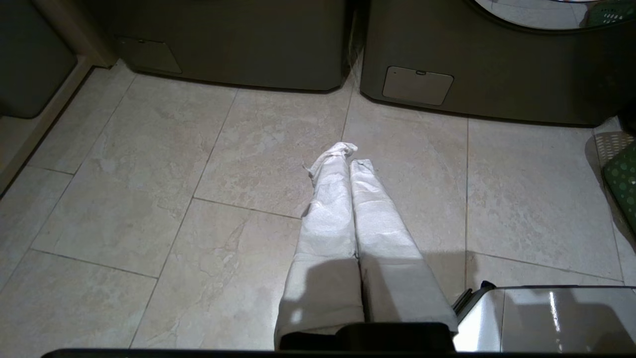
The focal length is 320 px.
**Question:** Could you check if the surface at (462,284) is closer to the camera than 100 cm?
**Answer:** Yes.

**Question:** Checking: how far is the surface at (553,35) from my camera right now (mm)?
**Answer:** 657 mm.

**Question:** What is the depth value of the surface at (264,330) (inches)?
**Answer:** 27.5 in.

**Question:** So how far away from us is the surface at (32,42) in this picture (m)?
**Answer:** 0.855 m.

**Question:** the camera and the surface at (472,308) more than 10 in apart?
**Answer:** Yes.

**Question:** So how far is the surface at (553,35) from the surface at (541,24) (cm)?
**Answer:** 5.8 cm.

